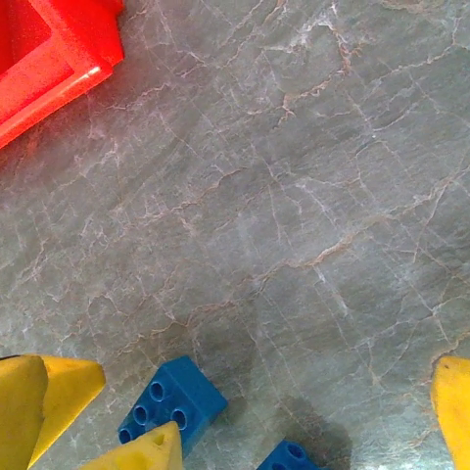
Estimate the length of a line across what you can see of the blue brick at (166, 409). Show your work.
Physical span ≈ 3.3 cm
Endpoints: (144, 391), (201, 436)
Span in the image = √((201 − 144)² + (436 − 391)²) = 73 px
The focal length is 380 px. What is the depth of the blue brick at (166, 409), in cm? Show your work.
Depth = focal length × physical span ÷ span in the image = 380 × 3.3 ÷ 73 = 17.2 cm
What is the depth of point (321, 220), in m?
0.163
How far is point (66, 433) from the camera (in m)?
0.236
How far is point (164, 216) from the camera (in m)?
0.205
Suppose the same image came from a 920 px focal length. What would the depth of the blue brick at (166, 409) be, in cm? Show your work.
Depth = focal length × physical span ÷ span in the image = 920 × 3.3 ÷ 73 = 41.6 cm
